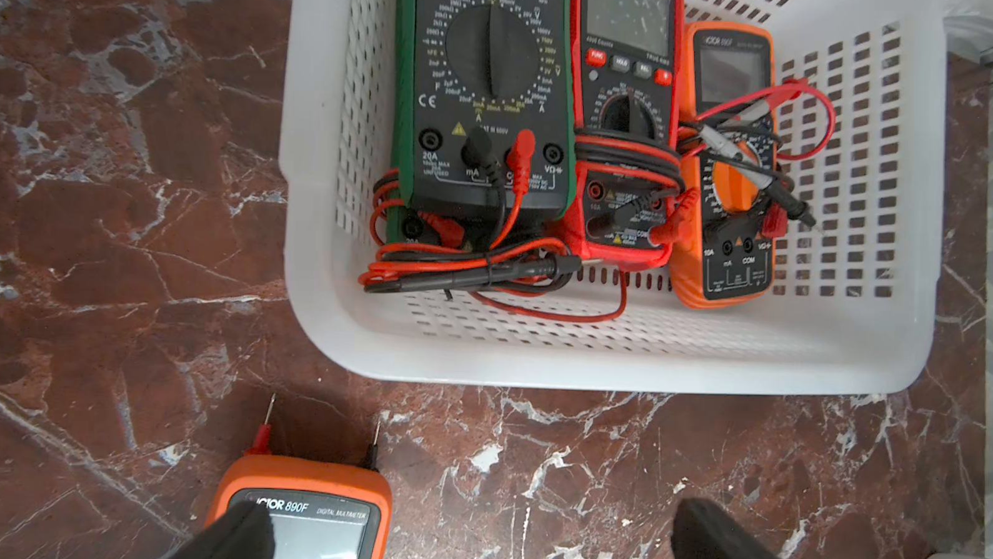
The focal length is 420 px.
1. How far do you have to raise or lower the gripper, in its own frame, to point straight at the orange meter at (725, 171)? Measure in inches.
up: 1.0
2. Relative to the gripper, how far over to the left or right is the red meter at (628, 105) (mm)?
right: 88
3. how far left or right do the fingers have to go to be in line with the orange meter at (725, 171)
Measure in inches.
right: 6.6
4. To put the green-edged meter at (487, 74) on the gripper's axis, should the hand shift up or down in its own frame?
up
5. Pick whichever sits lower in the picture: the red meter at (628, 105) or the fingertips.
the fingertips
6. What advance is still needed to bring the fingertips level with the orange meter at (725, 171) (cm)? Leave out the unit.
21.6
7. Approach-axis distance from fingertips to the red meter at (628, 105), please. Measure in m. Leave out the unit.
0.192
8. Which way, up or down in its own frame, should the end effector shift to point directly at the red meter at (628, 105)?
up
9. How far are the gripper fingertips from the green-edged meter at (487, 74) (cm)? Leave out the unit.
17.0
